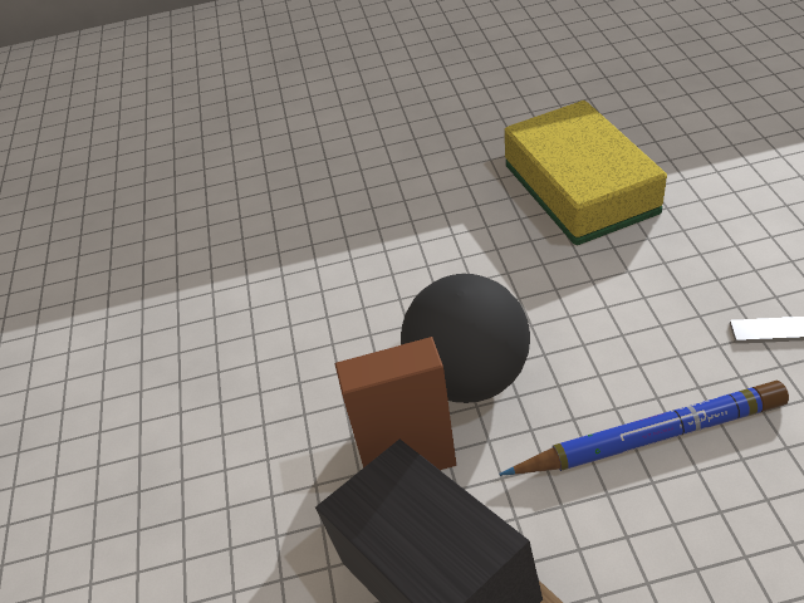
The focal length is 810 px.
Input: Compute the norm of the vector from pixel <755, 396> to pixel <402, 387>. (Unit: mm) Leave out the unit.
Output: 180
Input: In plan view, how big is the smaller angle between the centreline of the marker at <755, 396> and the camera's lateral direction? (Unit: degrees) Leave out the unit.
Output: 14
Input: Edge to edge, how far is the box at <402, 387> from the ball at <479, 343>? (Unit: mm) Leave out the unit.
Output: 7
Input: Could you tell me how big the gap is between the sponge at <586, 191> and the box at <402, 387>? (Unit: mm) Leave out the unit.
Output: 159
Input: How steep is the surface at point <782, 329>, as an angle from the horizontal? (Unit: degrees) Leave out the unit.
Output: 0
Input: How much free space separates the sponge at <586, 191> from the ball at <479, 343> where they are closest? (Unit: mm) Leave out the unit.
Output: 88
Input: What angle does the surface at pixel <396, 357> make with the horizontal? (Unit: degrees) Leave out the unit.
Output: 0
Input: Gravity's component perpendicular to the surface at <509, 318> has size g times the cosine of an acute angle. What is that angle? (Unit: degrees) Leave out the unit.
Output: 48
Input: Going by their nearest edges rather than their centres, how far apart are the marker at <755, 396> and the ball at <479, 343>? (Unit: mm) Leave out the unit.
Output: 35
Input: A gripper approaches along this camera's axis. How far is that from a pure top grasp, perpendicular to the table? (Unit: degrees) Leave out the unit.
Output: 44
